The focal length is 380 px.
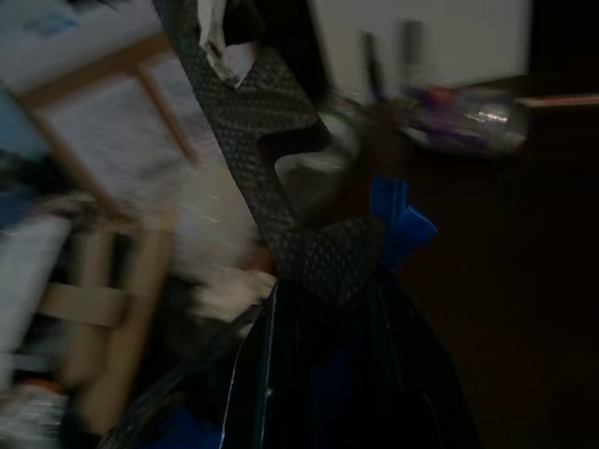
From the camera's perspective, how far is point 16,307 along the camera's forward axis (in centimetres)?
33.0

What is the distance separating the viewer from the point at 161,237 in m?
0.309

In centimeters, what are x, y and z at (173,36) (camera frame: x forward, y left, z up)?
(11.2, 3.7, 5.4)

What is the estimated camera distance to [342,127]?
41.4 cm

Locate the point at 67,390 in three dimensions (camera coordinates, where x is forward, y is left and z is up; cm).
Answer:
(26.3, 16.1, -11.9)

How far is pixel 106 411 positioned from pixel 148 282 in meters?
0.088

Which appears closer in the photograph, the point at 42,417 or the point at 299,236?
the point at 299,236

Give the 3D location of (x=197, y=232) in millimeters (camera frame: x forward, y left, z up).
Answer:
(304, 81, -10)

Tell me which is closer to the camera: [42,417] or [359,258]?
[359,258]

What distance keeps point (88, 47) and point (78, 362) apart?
0.847ft

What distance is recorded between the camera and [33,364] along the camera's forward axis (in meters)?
0.294

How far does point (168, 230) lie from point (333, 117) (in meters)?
0.218

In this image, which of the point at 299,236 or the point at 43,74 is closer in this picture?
the point at 299,236

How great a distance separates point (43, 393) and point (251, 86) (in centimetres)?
28.8

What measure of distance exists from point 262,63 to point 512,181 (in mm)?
316

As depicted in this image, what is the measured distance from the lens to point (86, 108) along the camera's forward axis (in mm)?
349

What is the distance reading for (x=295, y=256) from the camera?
9.2 centimetres

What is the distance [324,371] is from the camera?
8.4 cm

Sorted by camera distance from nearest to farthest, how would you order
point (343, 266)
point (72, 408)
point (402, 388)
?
point (402, 388)
point (343, 266)
point (72, 408)

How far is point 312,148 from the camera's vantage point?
112 millimetres

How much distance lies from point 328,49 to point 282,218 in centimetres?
62.7

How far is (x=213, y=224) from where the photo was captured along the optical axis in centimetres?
30.6

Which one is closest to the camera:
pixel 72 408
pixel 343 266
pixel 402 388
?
pixel 402 388
